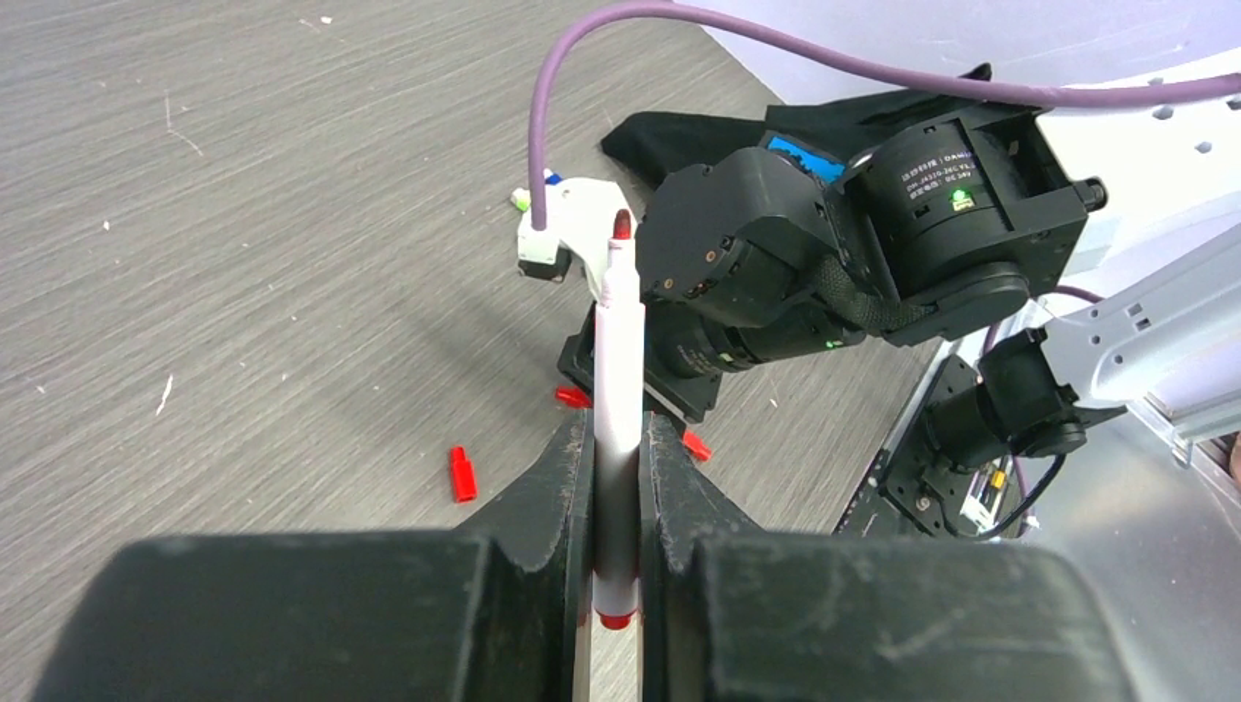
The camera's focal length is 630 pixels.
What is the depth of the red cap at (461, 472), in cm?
38.9
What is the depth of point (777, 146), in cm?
50.7
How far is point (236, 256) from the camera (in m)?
0.411
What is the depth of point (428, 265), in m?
0.461
